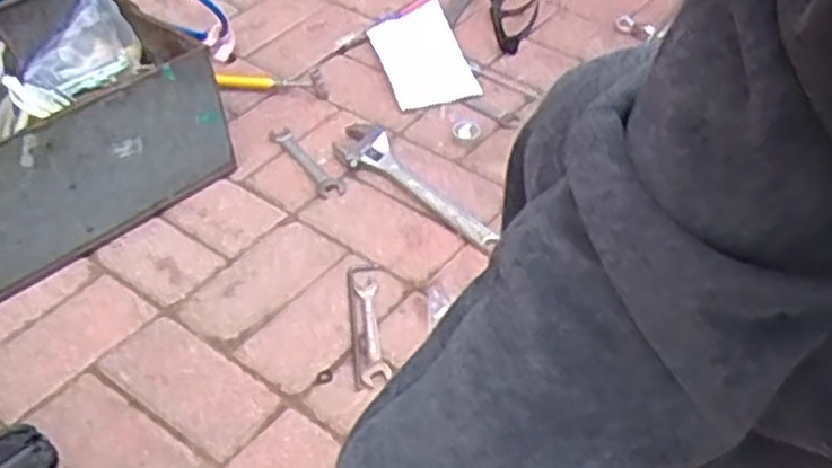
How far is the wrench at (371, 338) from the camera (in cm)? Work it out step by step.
Edges: (365, 272), (375, 389)
True span parallel to the image plane: about 12.9 cm
Apparent span = sqrt((375 - 365)^2 + (389 - 272)^2) = 117 px
Focal length: about 850 px
Distance from the camera = focal length * true span / apparent span = 850 * 12.9 / 117 = 93.7 cm
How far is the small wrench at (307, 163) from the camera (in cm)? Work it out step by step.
Edges: (275, 132), (338, 194)
True span parallel to the image plane: about 11.4 cm
Apparent span = sqrt((338 - 275)^2 + (194 - 132)^2) = 88 px
Distance from the camera = focal length * true span / apparent span = 850 * 11.4 / 88 = 110.1 cm
